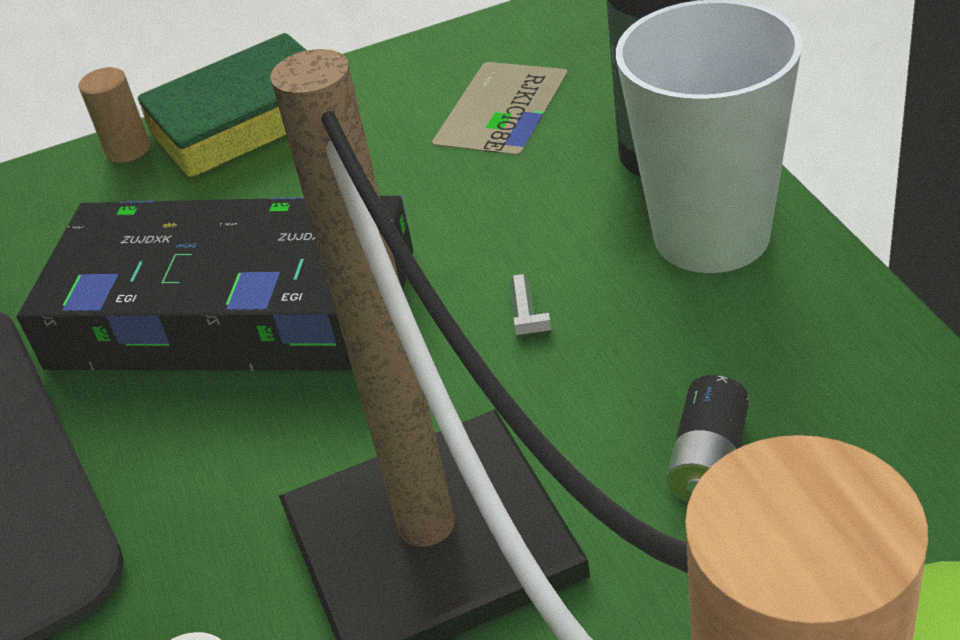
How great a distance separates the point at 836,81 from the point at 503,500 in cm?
145.1

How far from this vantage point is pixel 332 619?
0.501m

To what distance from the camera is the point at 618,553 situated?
524mm

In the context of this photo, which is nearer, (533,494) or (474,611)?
(474,611)

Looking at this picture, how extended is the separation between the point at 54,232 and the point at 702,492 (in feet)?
2.088

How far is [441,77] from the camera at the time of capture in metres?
0.799

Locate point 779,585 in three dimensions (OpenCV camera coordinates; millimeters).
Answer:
(34, 30, 149)

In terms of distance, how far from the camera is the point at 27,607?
53.1cm

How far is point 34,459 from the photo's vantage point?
0.592m

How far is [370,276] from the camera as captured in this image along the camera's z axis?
1.401 feet

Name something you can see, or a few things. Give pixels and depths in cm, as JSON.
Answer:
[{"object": "battery", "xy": [706, 430], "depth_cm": 53.0}, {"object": "card", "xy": [500, 108], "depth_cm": 76.4}]

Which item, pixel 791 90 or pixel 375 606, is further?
pixel 791 90

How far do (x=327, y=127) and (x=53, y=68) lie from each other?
192.9 centimetres

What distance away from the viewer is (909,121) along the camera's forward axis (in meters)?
1.063

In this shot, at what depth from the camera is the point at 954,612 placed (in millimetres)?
397

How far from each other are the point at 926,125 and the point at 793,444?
3.108 feet

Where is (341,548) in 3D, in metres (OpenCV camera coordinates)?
(-0.055, 0.091, 0.525)

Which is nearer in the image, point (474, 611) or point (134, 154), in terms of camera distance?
point (474, 611)
